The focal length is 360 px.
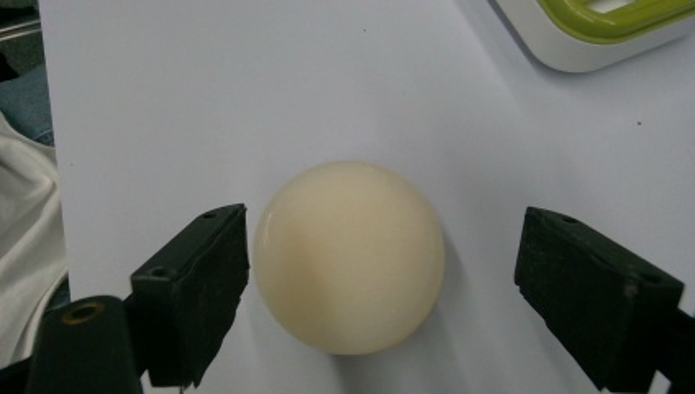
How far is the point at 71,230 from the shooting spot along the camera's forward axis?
156mm

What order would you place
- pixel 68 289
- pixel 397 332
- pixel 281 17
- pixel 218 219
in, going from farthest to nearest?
pixel 68 289 > pixel 281 17 > pixel 397 332 > pixel 218 219

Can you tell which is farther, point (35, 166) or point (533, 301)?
point (35, 166)

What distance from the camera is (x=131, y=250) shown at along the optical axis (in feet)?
0.500

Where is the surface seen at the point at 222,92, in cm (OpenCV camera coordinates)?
(-6.2, -5.1, 17.6)

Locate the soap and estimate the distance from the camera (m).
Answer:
(349,255), 0.112 m

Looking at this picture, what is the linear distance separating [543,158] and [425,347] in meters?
0.098

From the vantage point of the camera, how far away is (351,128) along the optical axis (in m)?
0.168

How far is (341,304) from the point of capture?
10.8 centimetres

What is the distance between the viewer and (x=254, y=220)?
155mm

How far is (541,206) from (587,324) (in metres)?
0.092

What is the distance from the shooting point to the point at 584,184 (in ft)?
0.511

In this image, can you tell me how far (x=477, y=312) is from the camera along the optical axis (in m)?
0.141

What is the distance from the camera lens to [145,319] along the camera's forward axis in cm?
6.1

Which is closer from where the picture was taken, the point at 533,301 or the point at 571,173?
the point at 533,301

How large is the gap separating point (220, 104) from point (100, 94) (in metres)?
0.062

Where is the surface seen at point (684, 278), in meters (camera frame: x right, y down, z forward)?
(0.136, 0.033, 0.143)

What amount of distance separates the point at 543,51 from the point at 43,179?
1.087 feet
